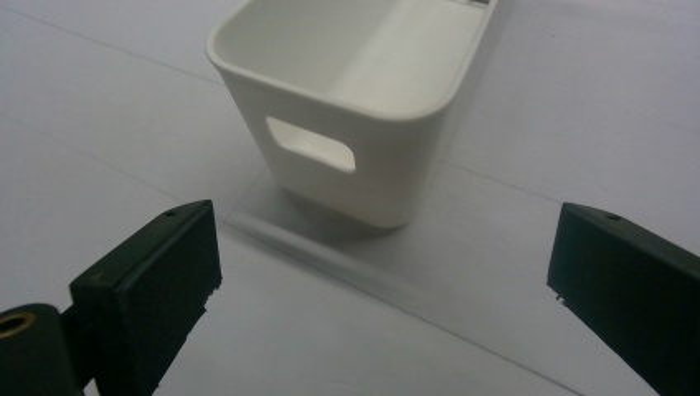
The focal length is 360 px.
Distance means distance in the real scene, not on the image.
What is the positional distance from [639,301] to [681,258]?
0.43 inches

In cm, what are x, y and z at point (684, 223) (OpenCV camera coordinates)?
(17.8, 1.4, 18.9)

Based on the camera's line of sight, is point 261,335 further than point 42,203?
No

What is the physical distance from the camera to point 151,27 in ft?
1.037

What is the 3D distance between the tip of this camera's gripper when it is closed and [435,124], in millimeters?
37

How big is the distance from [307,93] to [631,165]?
0.202 m

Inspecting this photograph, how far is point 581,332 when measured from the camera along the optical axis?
0.165m

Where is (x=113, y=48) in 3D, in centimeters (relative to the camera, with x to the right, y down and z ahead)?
(-20.1, -12.7, 30.3)

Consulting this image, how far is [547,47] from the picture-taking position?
0.267 metres

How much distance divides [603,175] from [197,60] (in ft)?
0.976

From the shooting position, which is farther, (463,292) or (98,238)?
(98,238)

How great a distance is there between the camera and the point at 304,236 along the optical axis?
200mm

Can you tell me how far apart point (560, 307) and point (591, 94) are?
15.3cm

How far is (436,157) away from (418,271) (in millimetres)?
75

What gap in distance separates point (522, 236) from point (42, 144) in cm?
32.0

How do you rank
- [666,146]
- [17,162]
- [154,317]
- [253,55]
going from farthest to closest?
[17,162], [666,146], [253,55], [154,317]

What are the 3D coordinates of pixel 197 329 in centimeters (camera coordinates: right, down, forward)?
(-7.6, 6.6, 17.8)

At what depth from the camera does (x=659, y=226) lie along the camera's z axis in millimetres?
189

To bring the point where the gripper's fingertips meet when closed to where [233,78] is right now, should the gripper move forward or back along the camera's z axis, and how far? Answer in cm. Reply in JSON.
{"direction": "forward", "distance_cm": 1.9}

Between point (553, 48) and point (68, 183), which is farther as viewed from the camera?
point (553, 48)

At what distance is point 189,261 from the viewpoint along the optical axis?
0.078 meters

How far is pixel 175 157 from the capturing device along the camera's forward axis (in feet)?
0.773

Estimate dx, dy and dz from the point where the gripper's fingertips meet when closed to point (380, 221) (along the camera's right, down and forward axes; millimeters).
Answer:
(7, 6, 73)

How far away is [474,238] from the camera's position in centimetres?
19.3

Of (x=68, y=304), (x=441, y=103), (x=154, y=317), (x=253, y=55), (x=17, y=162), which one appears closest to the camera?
(x=154, y=317)

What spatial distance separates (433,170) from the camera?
21.7 centimetres

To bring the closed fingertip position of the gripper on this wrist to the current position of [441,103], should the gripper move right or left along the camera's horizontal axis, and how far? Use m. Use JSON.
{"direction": "right", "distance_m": 0.020}
